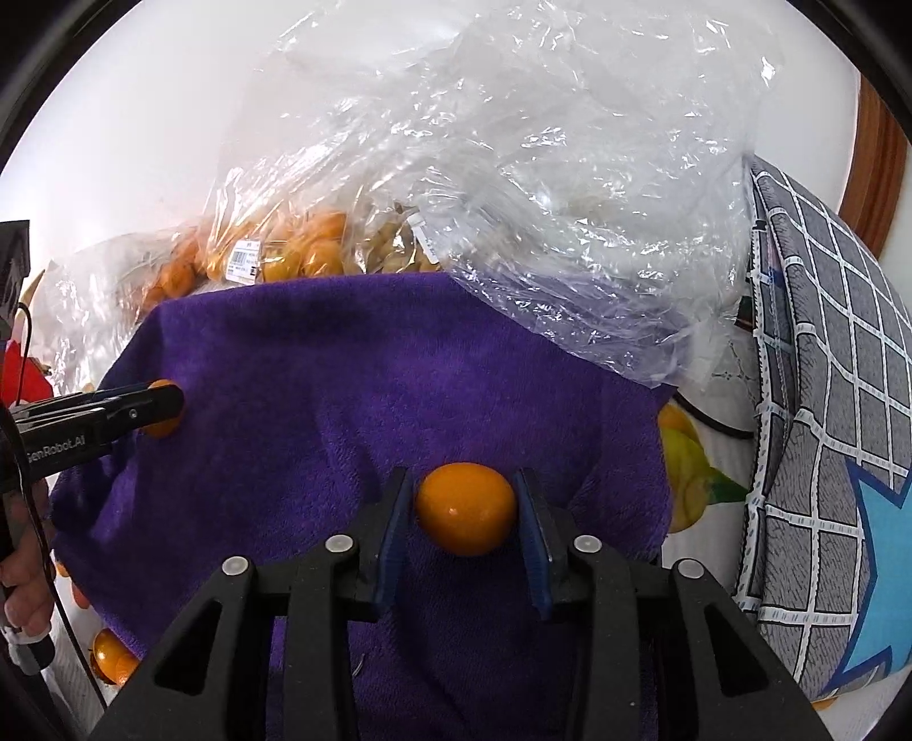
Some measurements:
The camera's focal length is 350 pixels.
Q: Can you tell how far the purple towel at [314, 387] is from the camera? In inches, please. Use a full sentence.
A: The purple towel at [314, 387] sits 6.8 in from the camera.
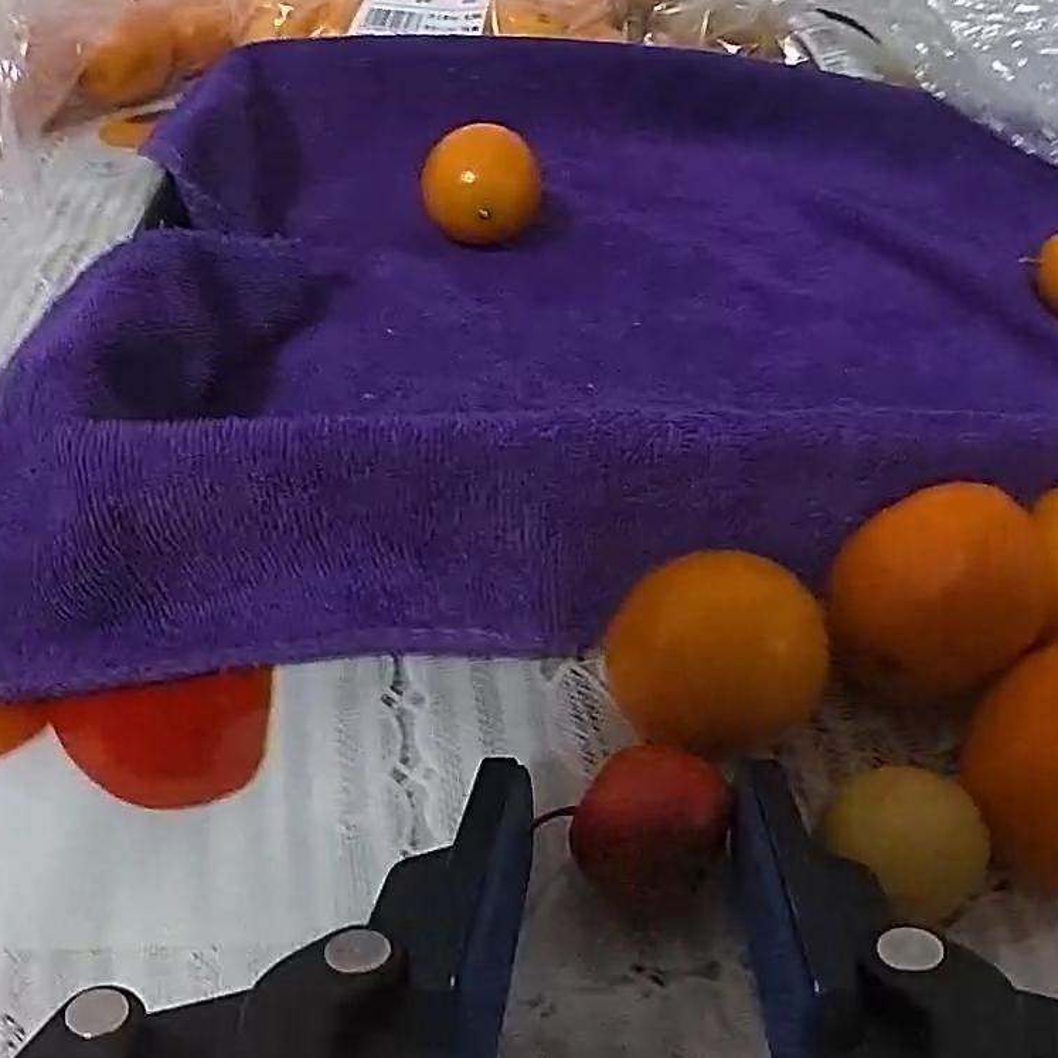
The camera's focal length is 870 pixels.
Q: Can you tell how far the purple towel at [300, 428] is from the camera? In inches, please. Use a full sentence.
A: The purple towel at [300, 428] sits 4.8 in from the camera.
